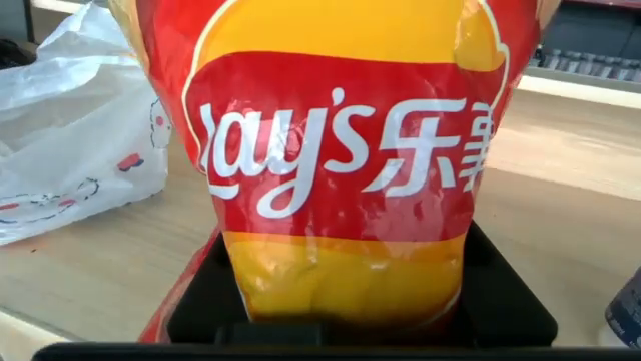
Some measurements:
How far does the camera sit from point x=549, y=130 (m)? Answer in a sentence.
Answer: Point x=549, y=130 sits about 0.498 meters away.
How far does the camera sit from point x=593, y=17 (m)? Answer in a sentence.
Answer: Point x=593, y=17 sits about 1.649 meters away.
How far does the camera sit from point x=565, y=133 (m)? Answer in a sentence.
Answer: Point x=565, y=133 sits about 0.494 meters away.
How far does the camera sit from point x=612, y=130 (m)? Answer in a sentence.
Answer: Point x=612, y=130 sits about 0.474 meters away.
